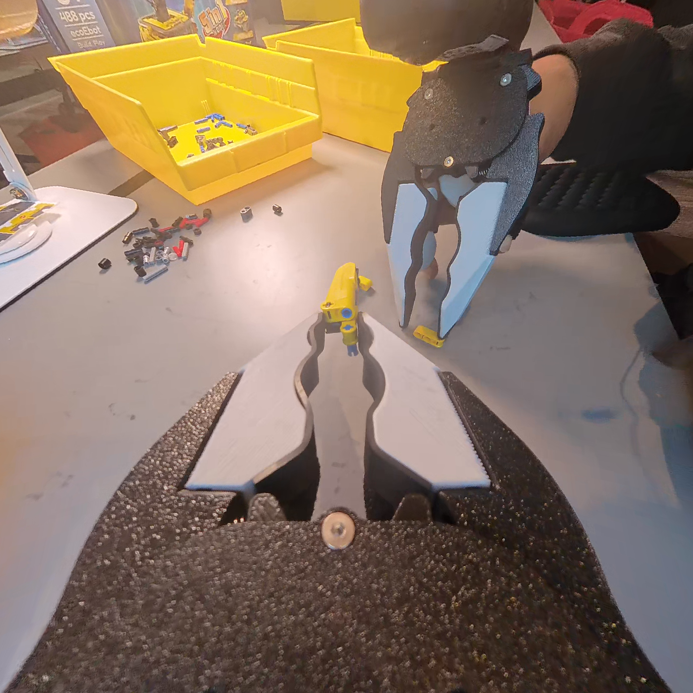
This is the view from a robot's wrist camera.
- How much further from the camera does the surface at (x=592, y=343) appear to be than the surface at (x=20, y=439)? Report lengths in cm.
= 3.7
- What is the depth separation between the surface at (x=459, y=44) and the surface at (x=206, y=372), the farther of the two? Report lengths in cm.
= 8.5
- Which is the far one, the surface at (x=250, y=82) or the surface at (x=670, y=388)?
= surface at (x=250, y=82)
